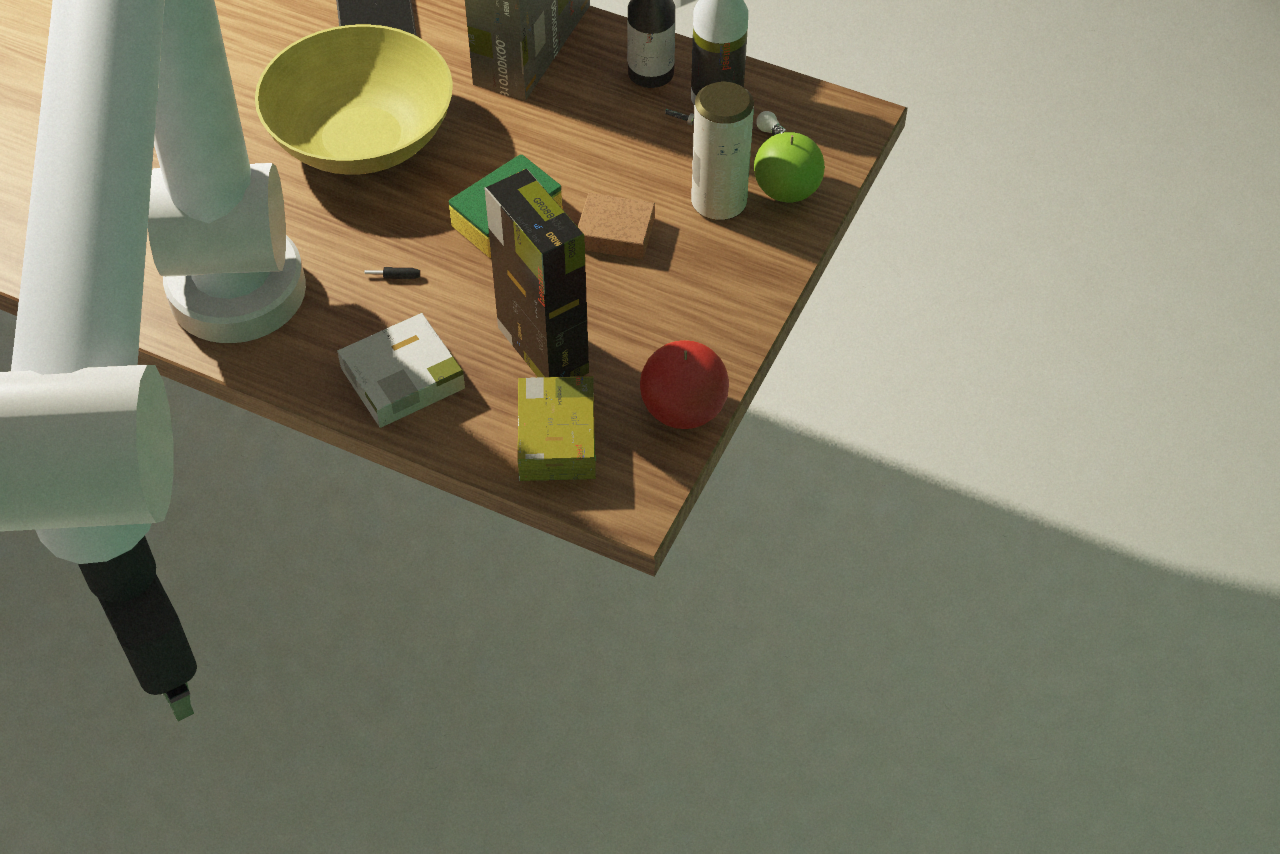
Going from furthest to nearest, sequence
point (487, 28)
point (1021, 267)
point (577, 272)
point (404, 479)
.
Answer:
point (1021, 267)
point (404, 479)
point (487, 28)
point (577, 272)

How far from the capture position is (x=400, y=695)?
2.266m

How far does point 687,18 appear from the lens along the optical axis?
303.3 cm

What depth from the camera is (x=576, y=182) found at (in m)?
1.726

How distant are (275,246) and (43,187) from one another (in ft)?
1.463

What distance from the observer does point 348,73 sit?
1784 millimetres

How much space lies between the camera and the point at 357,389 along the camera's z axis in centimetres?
156.3

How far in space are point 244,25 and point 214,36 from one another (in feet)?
1.552

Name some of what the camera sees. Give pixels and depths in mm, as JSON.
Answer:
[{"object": "can", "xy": [721, 150], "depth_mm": 1617}]

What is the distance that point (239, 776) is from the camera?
2.199m

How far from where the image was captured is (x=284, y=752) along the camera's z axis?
2.219 m

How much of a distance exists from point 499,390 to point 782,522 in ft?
3.021

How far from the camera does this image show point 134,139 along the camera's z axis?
1.133 m

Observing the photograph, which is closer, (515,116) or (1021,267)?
(515,116)

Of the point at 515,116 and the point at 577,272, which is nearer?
the point at 577,272

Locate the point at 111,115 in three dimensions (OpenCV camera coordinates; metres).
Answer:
(-0.334, -0.197, 1.128)

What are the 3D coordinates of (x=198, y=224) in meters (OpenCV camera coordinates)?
(-0.375, -0.172, 1.516)

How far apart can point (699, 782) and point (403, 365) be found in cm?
85.2
